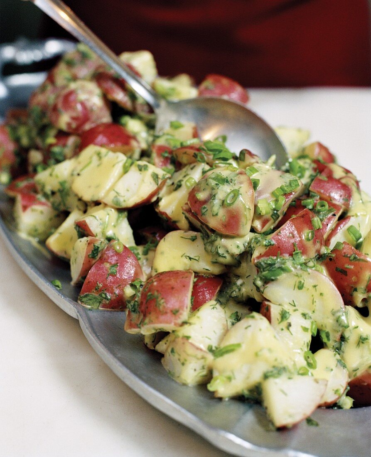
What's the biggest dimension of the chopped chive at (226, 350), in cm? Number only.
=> 1.4
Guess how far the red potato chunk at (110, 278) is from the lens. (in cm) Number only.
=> 42.4
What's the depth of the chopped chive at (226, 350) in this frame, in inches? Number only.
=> 14.7
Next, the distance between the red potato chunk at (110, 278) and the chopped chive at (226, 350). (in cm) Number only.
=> 8.4
